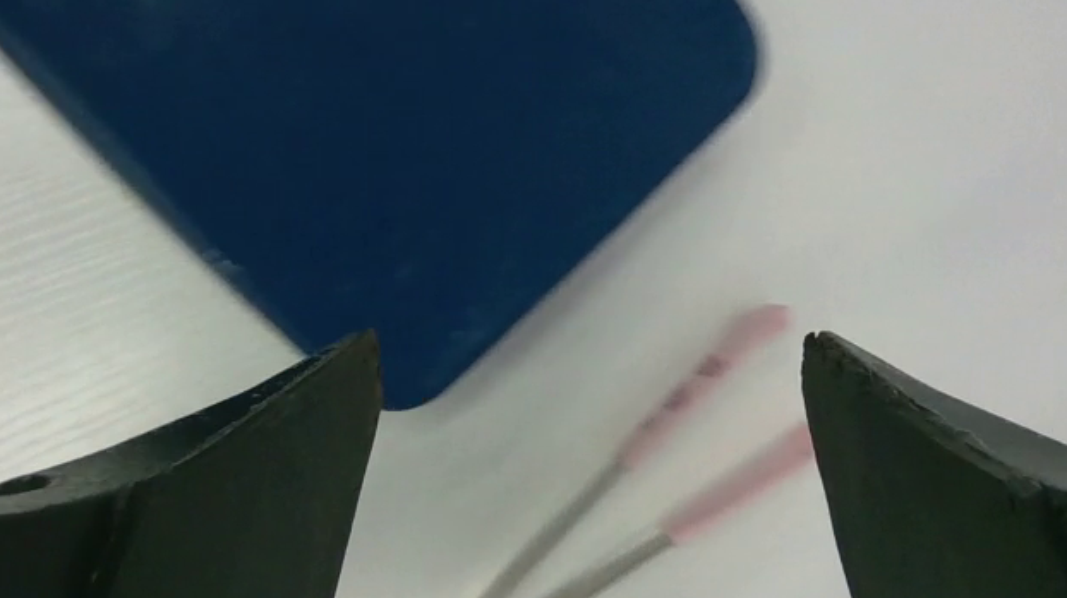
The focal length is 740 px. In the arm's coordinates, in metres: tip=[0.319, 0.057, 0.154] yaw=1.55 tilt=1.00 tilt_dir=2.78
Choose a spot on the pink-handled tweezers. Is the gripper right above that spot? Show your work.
Pink-handled tweezers: at (764, 321)
Where the gripper would land: (472, 327)
Gap right in the image: about 0.153 m
Gap up in the image: about -0.004 m
Image right, in the arm's axes = (cos(yaw), sin(yaw)) = (cos(1.55), sin(1.55)) = (0.021, 1.000)
Image up, in the arm's axes = (-sin(yaw), cos(yaw)) = (-1.000, 0.021)
Move = gap right * image right + gap up * image up = 0.153 * (0.021, 1.000) + (-0.004) * (-1.000, 0.021) = (0.007, 0.153) m
Goal = tip + move = (0.319, 0.057) + (0.007, 0.153) = (0.326, 0.210) m
Distance to move = sqrt(0.007^2 + 0.153^2) = 0.153 m
Lined up (within 0.02 m)? 0.153 >= 0.02, so no
